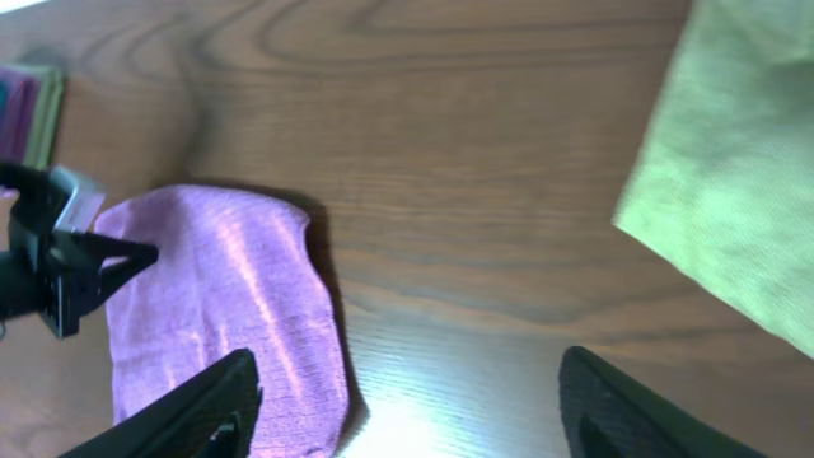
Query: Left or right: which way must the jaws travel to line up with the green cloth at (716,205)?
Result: Right
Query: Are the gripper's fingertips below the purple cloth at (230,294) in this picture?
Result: Yep
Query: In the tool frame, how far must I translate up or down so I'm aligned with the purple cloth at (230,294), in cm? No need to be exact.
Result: Down by 14 cm
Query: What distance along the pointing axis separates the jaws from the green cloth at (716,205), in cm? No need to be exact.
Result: 13 cm
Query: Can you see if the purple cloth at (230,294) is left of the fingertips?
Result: Yep
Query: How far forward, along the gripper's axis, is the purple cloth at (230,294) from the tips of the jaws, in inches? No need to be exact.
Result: 10 in
